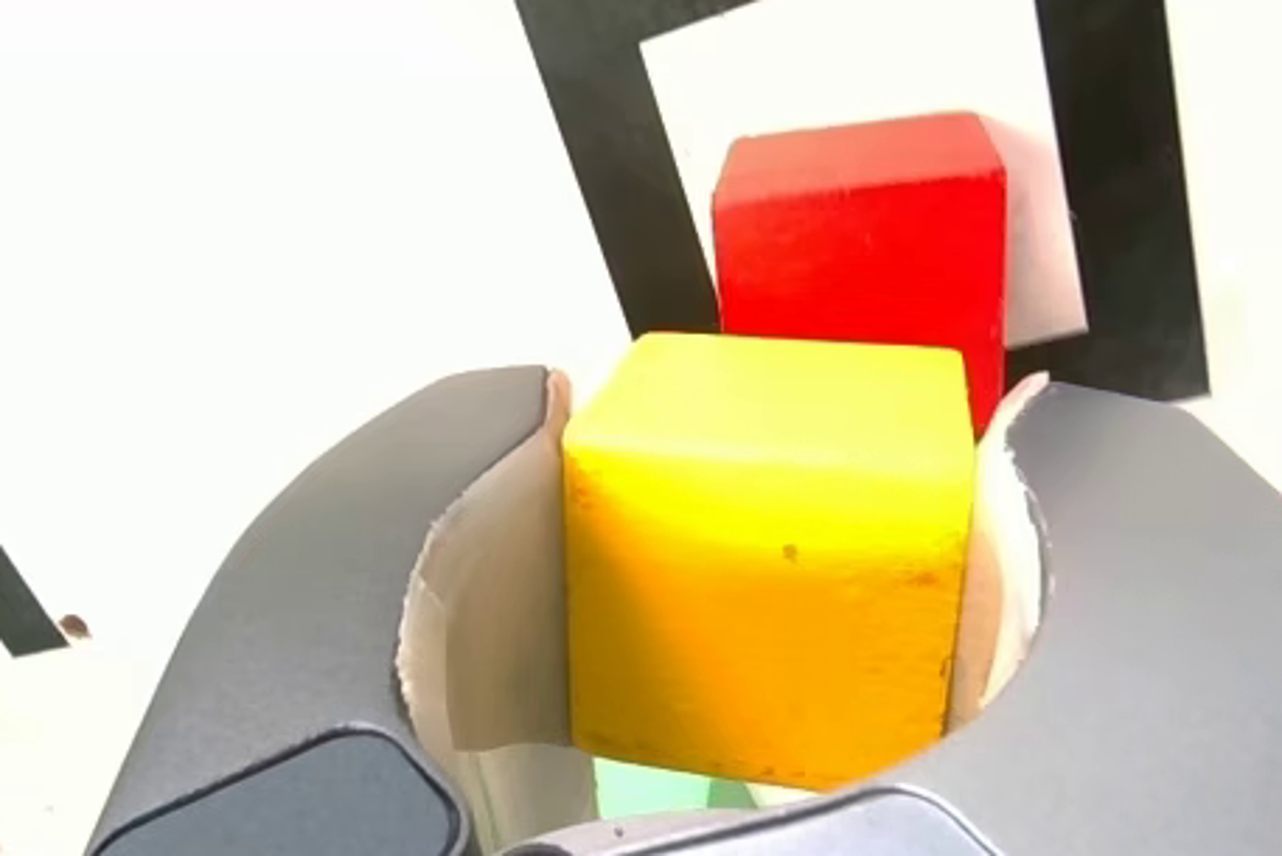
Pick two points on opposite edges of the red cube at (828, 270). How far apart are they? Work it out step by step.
Physical span ≈ 4.0 cm
Endpoints: (716, 270), (1005, 270)
Apparent span = 1005 − 716 = 289 px
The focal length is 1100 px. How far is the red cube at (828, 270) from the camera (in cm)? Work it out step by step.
Depth = focal length × physical span / apparent span = 1100 × 4.0 / 289 = 15.2 cm
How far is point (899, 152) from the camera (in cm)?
16.1
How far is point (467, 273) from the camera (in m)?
0.211
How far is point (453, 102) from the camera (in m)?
0.195
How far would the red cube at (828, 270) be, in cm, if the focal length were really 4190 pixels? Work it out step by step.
Depth = focal length × physical span / apparent span = 4190 × 4.0 / 289 = 58.0 cm
